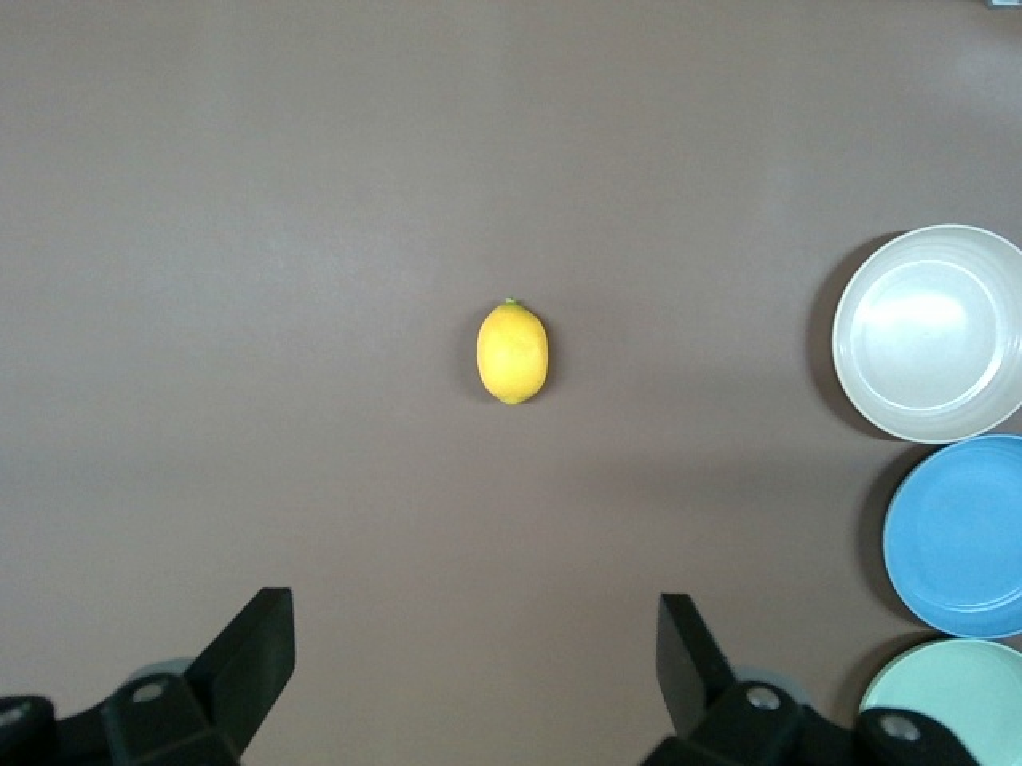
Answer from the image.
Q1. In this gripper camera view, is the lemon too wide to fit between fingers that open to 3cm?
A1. Yes.

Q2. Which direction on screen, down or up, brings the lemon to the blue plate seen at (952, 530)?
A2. Down.

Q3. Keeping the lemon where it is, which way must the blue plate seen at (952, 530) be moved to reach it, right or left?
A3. Left.

